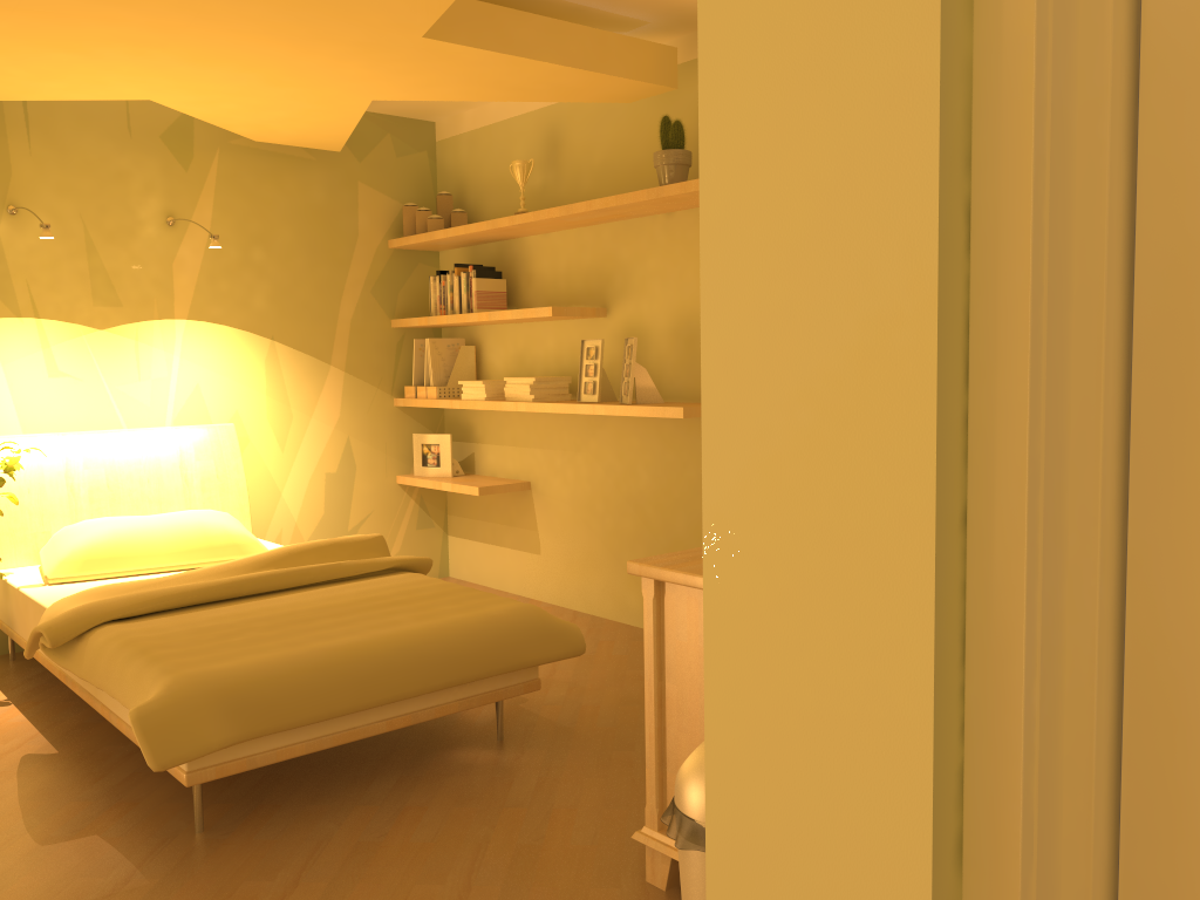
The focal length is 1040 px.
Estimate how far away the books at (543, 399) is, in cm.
465.9
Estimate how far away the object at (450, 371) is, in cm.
517.3
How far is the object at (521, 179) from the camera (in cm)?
466.1
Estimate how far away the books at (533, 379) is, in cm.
465.2
